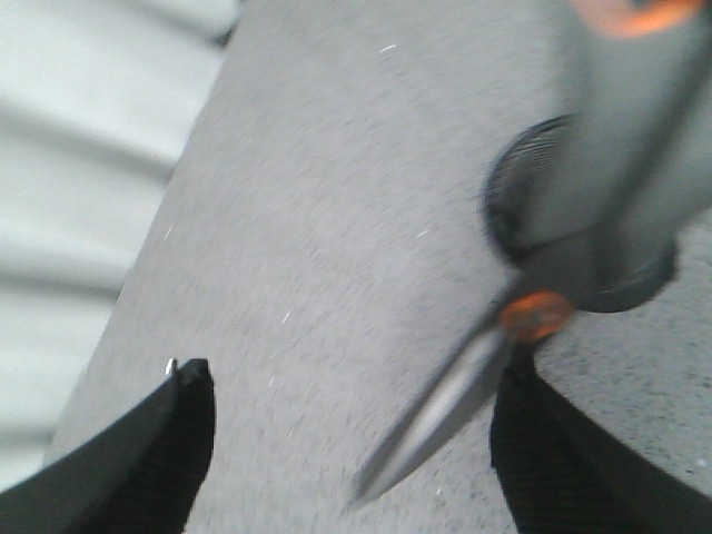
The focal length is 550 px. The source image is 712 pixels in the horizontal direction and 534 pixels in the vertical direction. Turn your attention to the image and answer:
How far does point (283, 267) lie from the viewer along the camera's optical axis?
0.453m

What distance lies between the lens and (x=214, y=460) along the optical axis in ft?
1.435

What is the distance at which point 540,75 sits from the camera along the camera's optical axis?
0.386 m

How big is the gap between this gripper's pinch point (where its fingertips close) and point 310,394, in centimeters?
30.7

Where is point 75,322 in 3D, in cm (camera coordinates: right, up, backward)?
(-26.3, -7.2, -51.7)

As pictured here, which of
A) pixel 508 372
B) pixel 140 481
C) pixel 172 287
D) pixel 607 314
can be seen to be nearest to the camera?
pixel 140 481

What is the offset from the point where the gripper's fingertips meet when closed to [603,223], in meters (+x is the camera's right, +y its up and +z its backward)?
(0.097, 0.041, -0.100)

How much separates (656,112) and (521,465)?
0.409 feet

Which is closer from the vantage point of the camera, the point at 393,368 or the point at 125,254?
the point at 393,368

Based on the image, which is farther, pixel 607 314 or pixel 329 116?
pixel 329 116

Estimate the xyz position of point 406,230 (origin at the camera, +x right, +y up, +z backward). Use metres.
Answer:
(0.037, 0.010, -0.406)

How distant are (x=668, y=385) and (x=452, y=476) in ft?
0.451

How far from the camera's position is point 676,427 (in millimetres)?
298

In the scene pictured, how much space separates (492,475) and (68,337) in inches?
15.66

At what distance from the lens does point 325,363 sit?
0.412 meters

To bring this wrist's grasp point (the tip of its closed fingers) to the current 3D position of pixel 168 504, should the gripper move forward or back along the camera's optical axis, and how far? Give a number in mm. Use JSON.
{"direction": "back", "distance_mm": 28}

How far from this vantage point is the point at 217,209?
1.657 ft

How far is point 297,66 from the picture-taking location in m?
0.501

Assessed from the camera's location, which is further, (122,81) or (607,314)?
(122,81)

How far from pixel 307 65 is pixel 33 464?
18.21 inches

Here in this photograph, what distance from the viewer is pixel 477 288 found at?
1.213 feet

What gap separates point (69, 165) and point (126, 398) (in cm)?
21.2

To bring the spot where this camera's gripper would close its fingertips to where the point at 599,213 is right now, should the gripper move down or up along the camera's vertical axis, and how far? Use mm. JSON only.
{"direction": "up", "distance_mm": 45}

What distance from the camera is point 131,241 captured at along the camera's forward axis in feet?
1.764

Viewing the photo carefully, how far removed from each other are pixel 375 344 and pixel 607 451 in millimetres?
318

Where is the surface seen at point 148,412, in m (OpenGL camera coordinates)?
(-0.033, -0.027, -0.088)

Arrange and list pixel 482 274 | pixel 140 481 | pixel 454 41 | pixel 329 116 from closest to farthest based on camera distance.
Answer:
pixel 140 481, pixel 482 274, pixel 454 41, pixel 329 116
